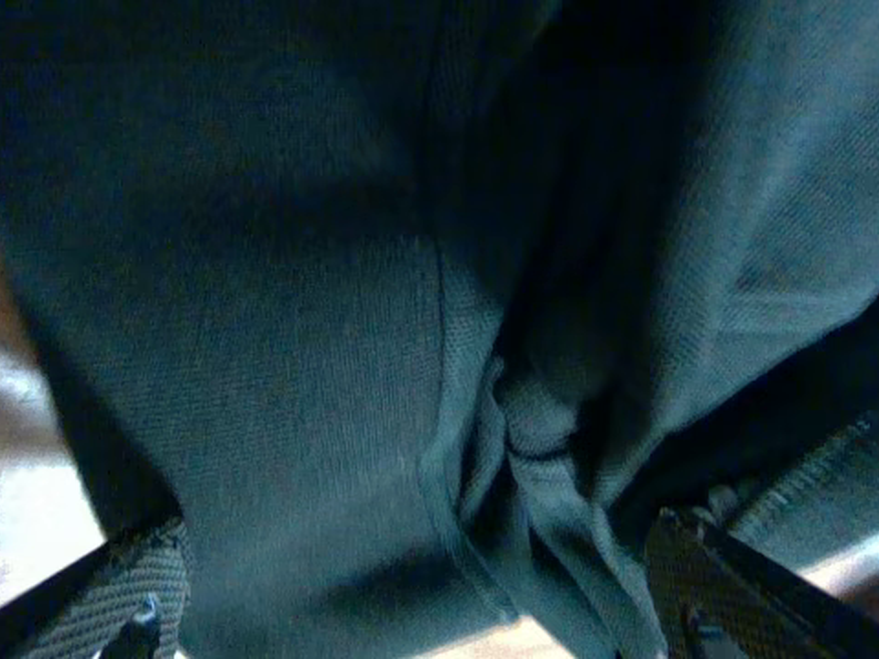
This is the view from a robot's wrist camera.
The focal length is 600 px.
Would you say the black fabric @ [422, 238] is less than 2.2 centimeters from the gripper's fingertips?
Options: No | Yes
Answer: No
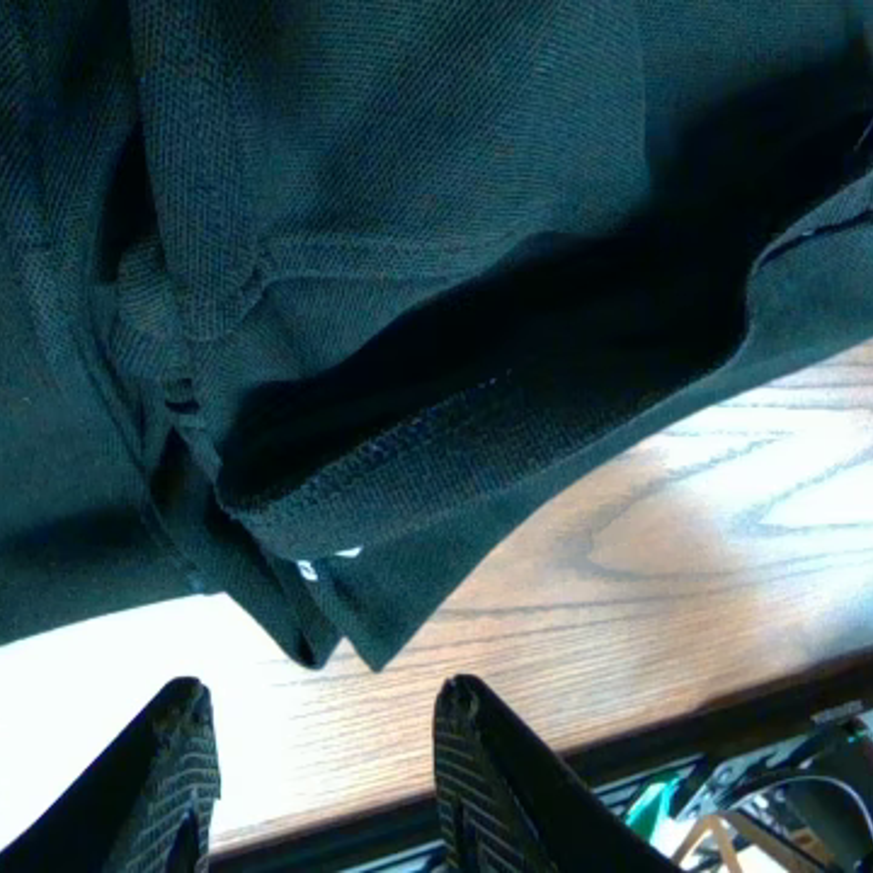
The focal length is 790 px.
Would you say the fabric @ [183, 294] is less than 6 centimeters from the gripper's fingertips?
Options: No | Yes
Answer: No
